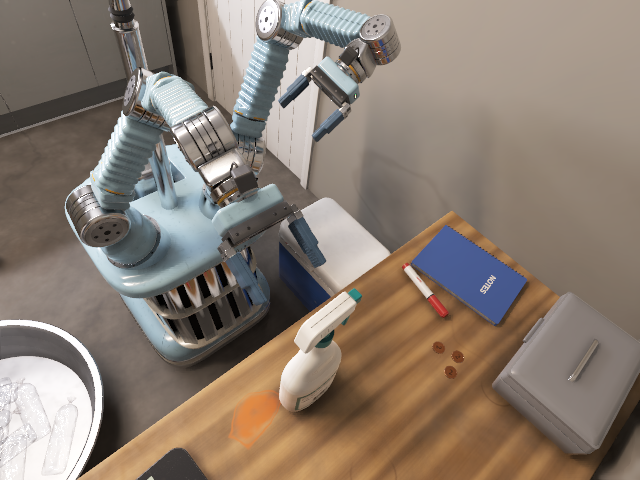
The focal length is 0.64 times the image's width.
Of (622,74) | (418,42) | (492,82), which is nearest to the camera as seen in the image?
(622,74)

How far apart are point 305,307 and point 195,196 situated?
25.93 inches

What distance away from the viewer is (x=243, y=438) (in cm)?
66.6

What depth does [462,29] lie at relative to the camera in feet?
3.588

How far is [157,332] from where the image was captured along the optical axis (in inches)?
54.77

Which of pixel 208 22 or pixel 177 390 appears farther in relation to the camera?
pixel 208 22

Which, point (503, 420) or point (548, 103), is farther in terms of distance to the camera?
point (548, 103)

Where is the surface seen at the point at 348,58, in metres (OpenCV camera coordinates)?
(0.052, -0.330, 0.762)

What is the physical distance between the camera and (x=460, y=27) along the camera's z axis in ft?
3.593

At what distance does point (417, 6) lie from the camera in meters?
1.161

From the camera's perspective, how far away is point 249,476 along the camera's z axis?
635 millimetres

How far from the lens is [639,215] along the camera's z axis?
3.217 feet

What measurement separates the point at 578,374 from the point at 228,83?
2054 millimetres

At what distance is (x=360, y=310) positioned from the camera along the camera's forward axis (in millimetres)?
828

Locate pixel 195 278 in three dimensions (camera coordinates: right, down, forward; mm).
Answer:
(-374, 116, 1258)

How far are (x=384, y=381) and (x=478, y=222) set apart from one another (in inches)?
31.27

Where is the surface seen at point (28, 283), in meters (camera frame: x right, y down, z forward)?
(-1.126, 0.168, 1.617)

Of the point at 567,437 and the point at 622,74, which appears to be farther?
the point at 622,74

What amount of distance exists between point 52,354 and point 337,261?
1027 millimetres

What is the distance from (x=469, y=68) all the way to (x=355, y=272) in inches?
27.52

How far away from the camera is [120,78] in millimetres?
2199

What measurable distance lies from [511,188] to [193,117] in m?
0.970

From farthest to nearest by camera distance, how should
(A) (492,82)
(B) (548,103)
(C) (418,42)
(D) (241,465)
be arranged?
(C) (418,42), (A) (492,82), (B) (548,103), (D) (241,465)
